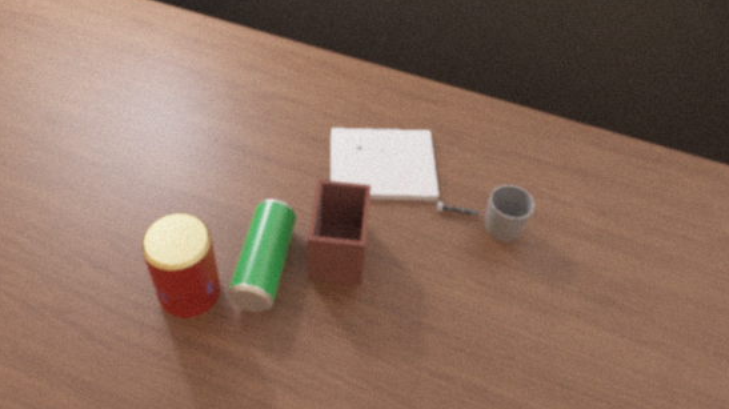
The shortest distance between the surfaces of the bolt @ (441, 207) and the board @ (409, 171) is 0.009 m.
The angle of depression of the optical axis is 51 deg.
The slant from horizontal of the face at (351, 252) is 90 deg.
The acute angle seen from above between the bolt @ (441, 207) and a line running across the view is 9 deg.
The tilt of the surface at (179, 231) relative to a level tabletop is 0 deg.
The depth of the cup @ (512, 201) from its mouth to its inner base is 0.054 m.
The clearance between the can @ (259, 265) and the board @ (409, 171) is 0.070 m.
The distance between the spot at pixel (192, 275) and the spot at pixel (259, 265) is 0.083 m.
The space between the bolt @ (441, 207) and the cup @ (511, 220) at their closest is 0.011 m.
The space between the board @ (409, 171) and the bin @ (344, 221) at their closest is 0.041 m.
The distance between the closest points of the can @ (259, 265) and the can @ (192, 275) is 0.015 m.
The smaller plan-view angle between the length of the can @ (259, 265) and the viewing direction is 4 deg.
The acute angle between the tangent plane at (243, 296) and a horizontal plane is 88 deg.
